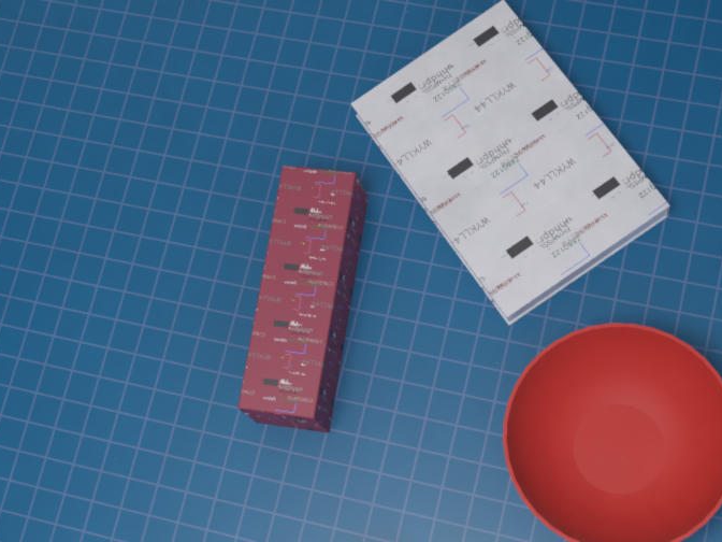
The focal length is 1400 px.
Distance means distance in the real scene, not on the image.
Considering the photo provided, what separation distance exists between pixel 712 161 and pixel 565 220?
0.144 m

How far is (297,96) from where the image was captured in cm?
131.6

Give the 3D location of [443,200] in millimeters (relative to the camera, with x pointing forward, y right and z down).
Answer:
(1233, 72, -62)

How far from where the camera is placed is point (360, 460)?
47.61 inches

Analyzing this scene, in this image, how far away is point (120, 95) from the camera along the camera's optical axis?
1.347 meters

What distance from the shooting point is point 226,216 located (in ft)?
4.244

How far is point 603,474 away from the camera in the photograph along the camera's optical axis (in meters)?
1.169

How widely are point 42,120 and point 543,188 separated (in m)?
0.492

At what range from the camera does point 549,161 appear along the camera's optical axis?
48.32 inches

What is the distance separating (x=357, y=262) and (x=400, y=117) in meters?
0.137

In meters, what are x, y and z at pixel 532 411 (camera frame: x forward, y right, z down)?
(1.166, 0.142, 0.117)

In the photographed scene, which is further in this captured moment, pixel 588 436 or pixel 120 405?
pixel 120 405

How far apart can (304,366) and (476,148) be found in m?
0.251

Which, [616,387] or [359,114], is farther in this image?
[359,114]

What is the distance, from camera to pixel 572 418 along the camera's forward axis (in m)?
1.184

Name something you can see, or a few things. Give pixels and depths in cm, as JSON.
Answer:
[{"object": "book", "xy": [509, 161], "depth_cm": 123.3}, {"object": "bowl", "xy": [621, 436], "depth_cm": 117.6}, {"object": "box", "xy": [304, 299], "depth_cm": 118.3}]

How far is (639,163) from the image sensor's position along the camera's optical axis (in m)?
1.244
